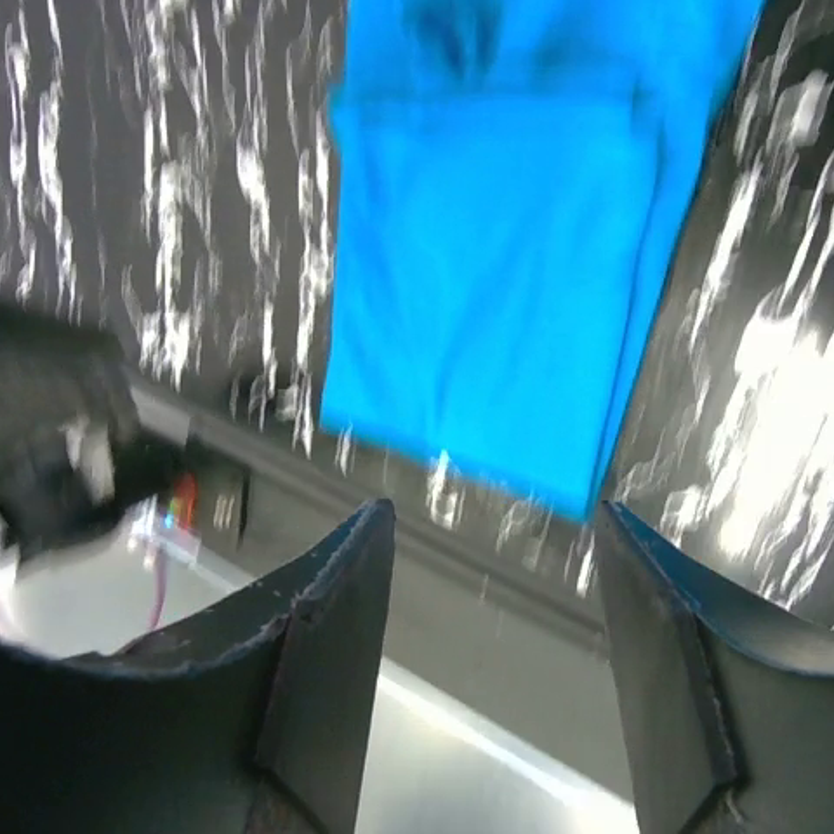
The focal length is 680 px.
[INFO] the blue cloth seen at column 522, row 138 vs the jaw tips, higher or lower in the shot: higher
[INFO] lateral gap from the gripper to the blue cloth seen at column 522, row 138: right by 1.4 cm
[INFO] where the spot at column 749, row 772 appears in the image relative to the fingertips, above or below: below
